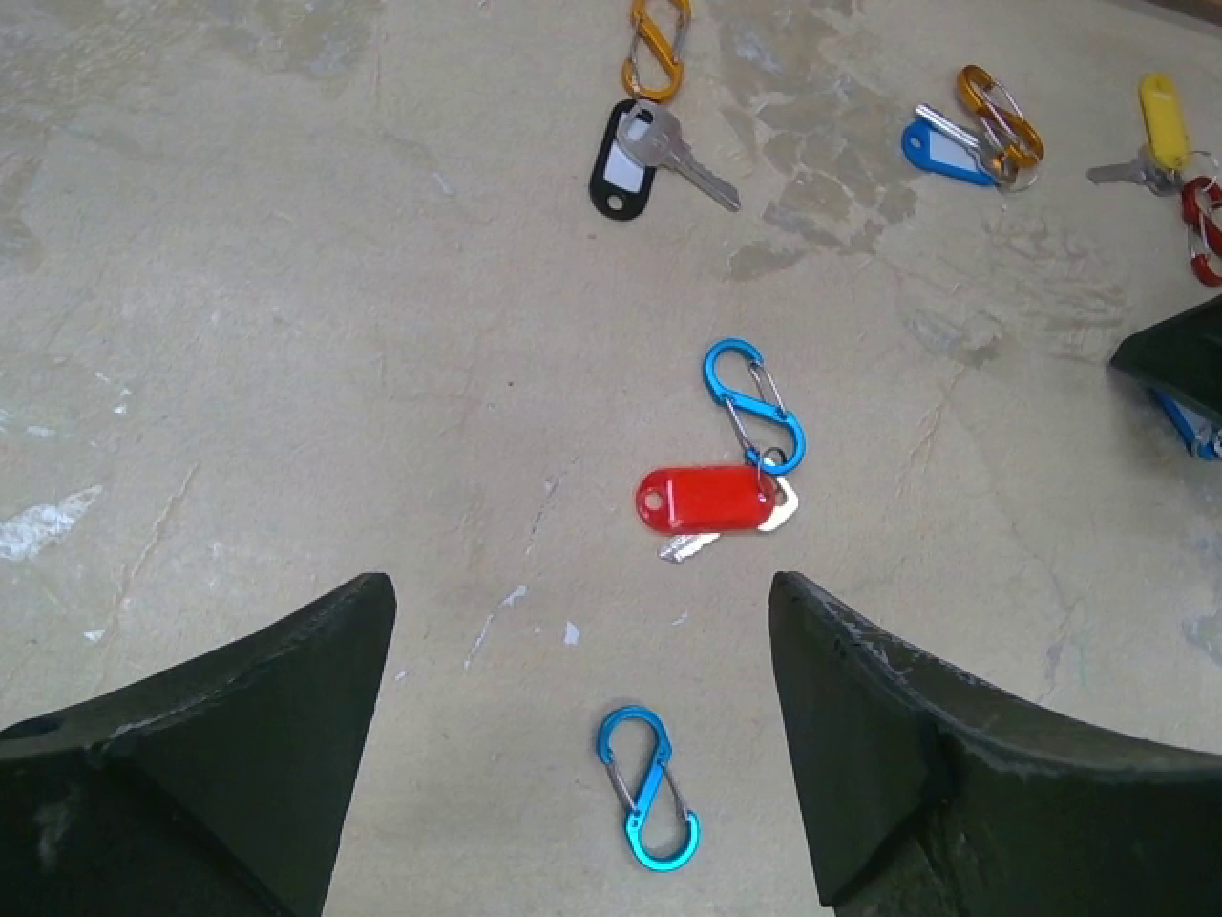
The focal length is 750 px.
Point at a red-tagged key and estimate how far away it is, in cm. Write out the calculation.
Location: (718, 497)
Opposite edges: (636, 503), (775, 495)
Size in the image = √((775 - 636)² + (503 - 495)²) = 139 px
Real size ≈ 4.9 cm
Distance from the camera = focal length × real size / size in the image = 750 × 4.9 / 139 = 26.4 cm
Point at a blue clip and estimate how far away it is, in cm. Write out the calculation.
Location: (638, 807)
Opposite edges: (620, 710), (677, 868)
Size in the image = √((677 - 620)² + (868 - 710)²) = 168 px
Real size ≈ 5.2 cm
Distance from the camera = focal length × real size / size in the image = 750 × 5.2 / 168 = 23.2 cm
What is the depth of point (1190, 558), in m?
0.307
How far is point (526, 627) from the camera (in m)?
0.235
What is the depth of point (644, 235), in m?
0.268
